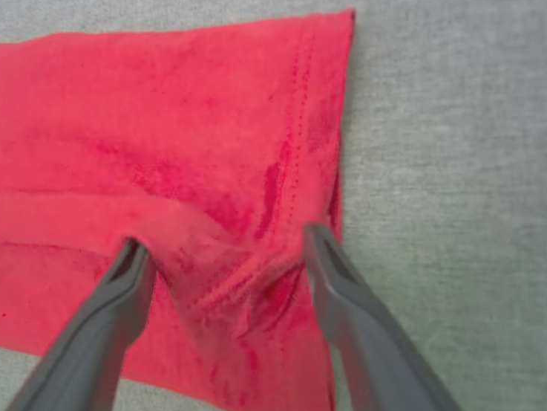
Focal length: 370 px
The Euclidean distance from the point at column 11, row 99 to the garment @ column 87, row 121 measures 46 mm.
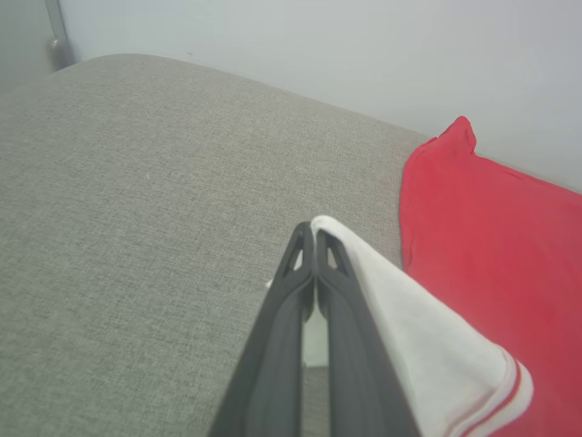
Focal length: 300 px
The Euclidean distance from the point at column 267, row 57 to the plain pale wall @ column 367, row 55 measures 194 mm.
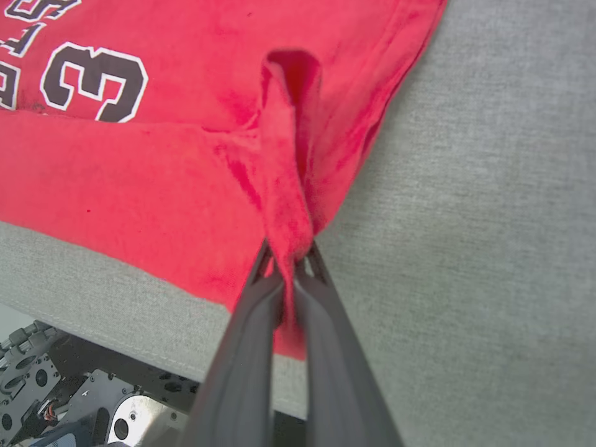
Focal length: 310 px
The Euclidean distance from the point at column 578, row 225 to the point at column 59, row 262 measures 282 mm.
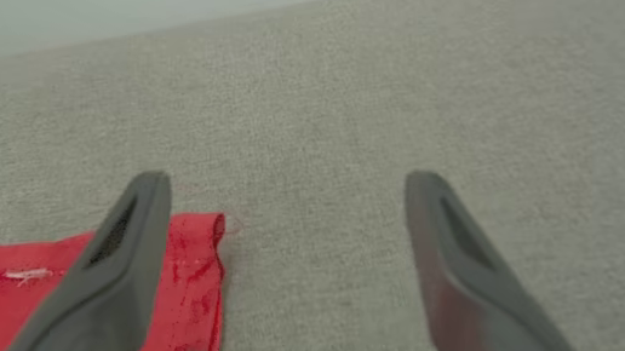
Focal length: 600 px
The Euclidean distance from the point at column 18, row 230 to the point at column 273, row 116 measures 130 mm.
